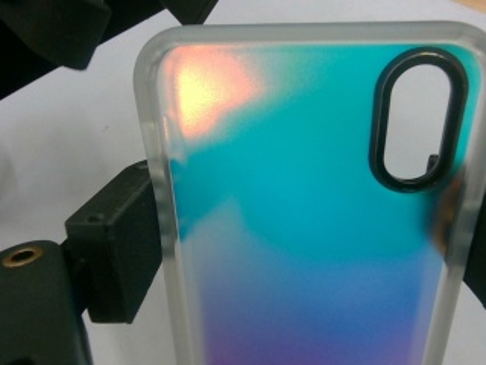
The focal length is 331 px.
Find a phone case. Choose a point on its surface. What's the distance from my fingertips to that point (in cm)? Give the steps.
Where the fingertips would meet: at (299, 207), depth ~ 11.2 cm
Phone case: at (310, 220), depth ~ 7.9 cm
Ahead = object depth - fingertip depth = 7.9 - 11.2 = -3.3 cm
Right of the fingertips ~ 0.0 cm
Down from the fingertips ~ 0.1 cm
Straight-line distance = sqrt(ahead**2 + right**2 + down**2) = sqrt((-3.3)**2 + 0.0**2 + 0.1**2) = 3.3 cm
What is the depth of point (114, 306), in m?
0.070
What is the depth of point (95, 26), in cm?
7.9
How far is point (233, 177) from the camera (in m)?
0.077
